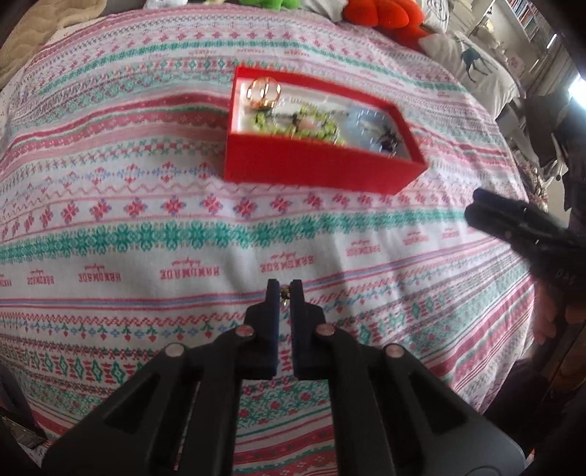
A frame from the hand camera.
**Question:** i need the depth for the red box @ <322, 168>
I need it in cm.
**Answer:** Somewhere near 17.1cm.

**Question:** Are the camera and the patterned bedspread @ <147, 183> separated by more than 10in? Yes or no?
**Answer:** no

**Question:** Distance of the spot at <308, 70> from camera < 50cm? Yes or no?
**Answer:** yes

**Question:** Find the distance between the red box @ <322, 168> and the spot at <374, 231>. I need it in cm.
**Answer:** Approximately 7.5cm.

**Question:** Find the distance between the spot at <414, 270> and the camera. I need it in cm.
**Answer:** Somewhere near 19.0cm.

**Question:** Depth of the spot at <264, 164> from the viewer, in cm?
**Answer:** Close to 16.0cm.

